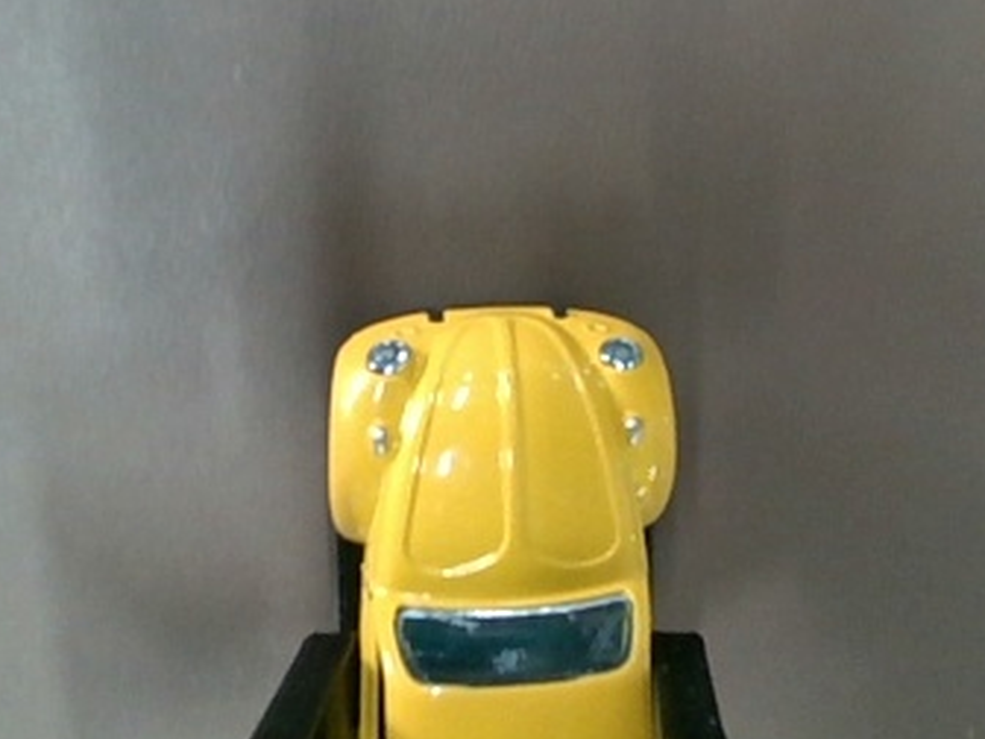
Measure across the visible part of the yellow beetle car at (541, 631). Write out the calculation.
True span ≈ 3.4 cm
Edges: (362, 631), (649, 631)
Apparent span = 649 - 362 = 287 px
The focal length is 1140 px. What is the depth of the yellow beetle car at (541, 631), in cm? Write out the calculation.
Depth = focal length · true span / apparent span = 1140 · 3.4 / 287 = 13.5 cm
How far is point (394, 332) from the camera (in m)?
0.143
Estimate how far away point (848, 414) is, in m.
0.176
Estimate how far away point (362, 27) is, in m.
0.157
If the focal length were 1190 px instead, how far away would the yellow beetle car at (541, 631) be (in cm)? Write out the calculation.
Depth = focal length · true span / apparent span = 1190 · 3.4 / 287 = 14.1 cm
